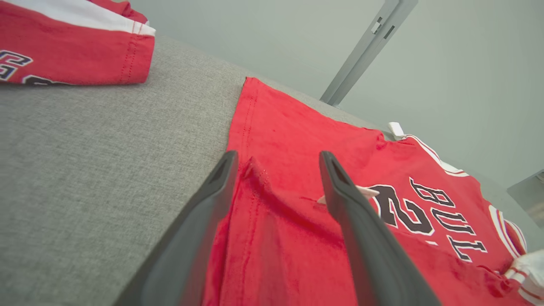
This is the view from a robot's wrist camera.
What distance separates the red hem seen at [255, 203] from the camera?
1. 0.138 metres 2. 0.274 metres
1
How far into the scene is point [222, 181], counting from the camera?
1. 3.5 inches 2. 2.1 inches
1
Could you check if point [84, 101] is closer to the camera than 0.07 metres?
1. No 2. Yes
1
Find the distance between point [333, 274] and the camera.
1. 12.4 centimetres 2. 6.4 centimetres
1
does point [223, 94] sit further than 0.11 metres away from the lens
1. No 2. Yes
2
